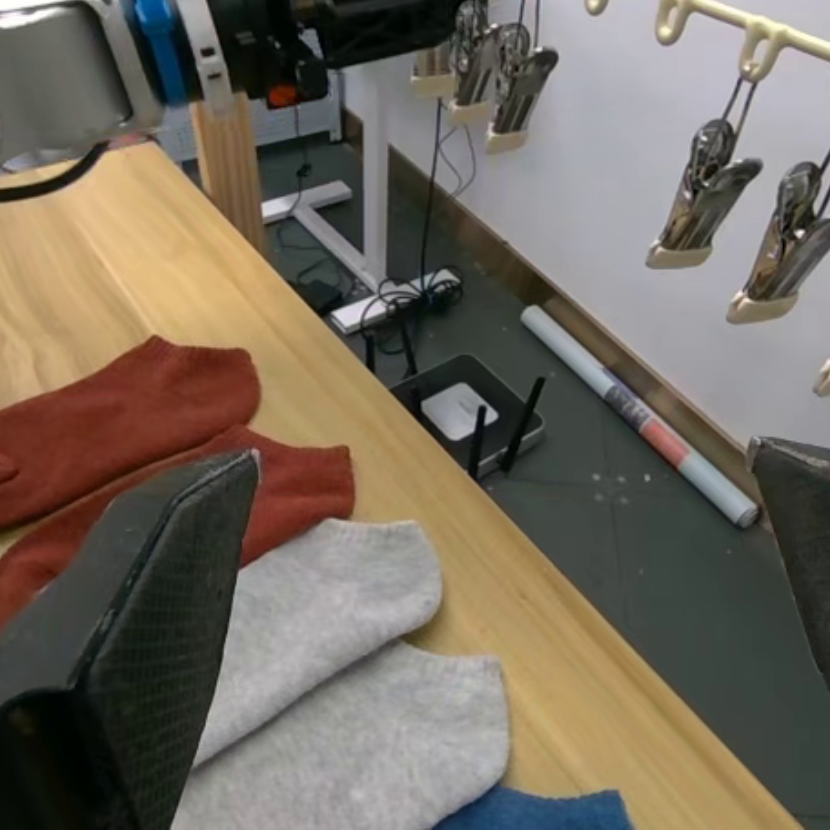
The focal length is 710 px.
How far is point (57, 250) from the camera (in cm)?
53.1
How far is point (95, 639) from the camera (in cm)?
6.0
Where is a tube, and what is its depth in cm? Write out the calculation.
Pixel: (637, 421)
Edges: (524, 311), (753, 521)
Span in pixels = sqrt((753 - 524)**2 + (521 - 311)**2) = 311 px
Actual span ~ 59.5 cm
Distance from the camera = focal length * actual span / span in pixels = 710 * 59.5 / 311 = 135.8 cm
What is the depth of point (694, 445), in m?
1.238
